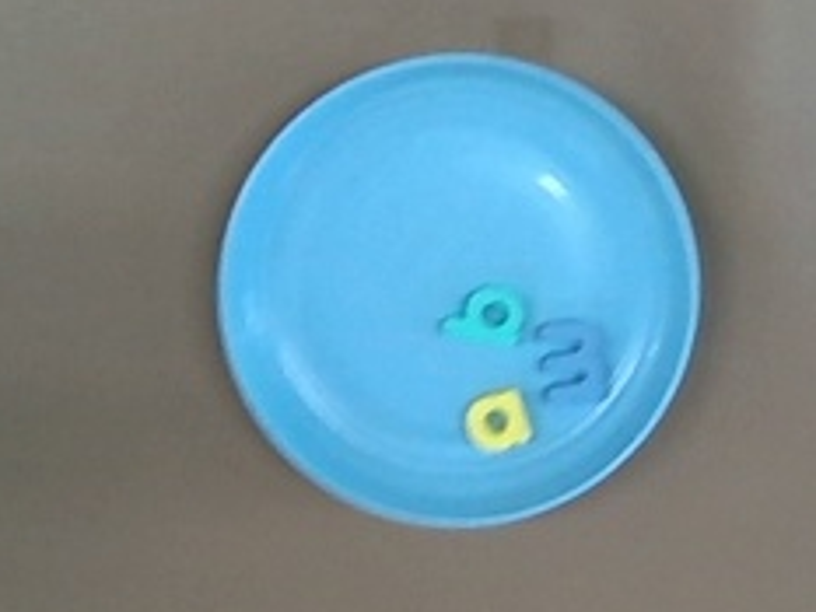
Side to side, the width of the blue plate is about 19.8 cm.
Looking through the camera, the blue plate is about 58.1 cm away.
